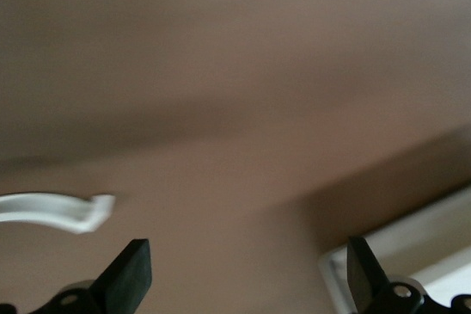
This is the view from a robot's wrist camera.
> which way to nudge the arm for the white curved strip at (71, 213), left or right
left
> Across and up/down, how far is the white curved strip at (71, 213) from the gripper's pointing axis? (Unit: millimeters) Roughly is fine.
left 160 and down 29
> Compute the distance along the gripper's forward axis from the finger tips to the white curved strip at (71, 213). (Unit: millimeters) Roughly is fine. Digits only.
114
